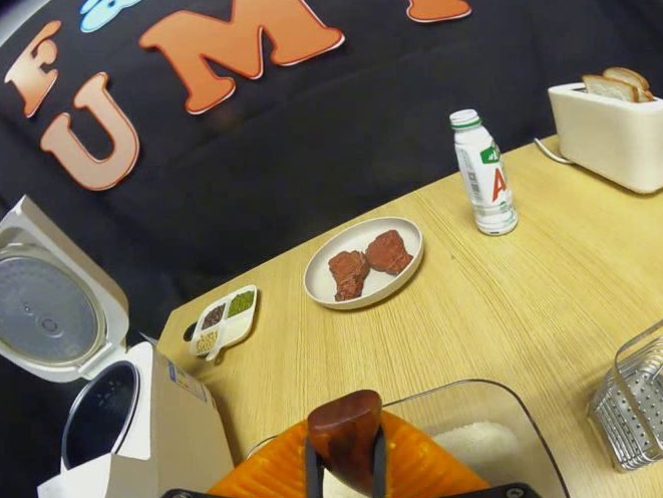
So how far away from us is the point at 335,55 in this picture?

55.8 centimetres

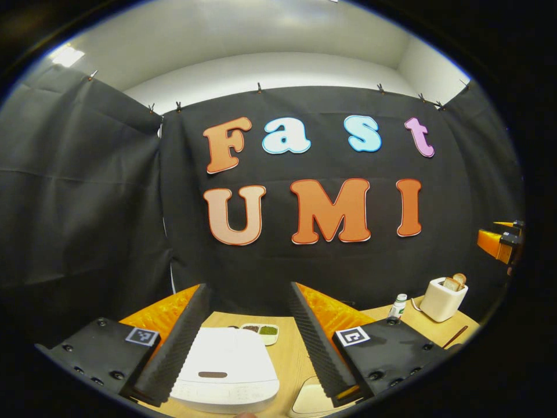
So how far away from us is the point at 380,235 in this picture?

75.0 centimetres

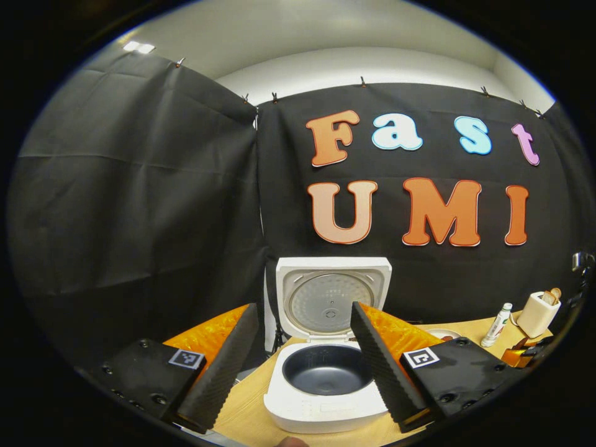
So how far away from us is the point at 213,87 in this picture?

72.2 centimetres

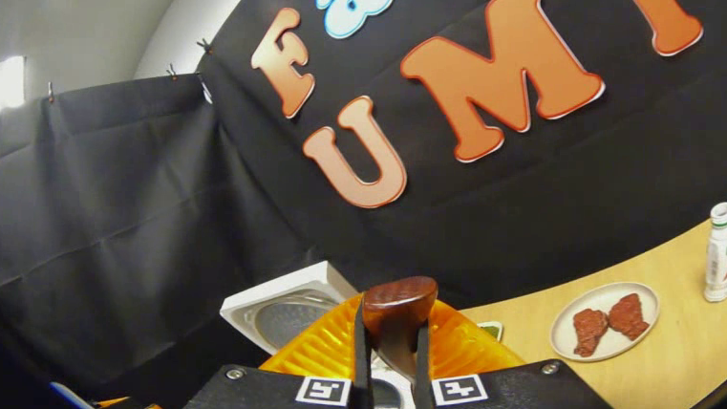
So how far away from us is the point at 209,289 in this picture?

81.1 centimetres

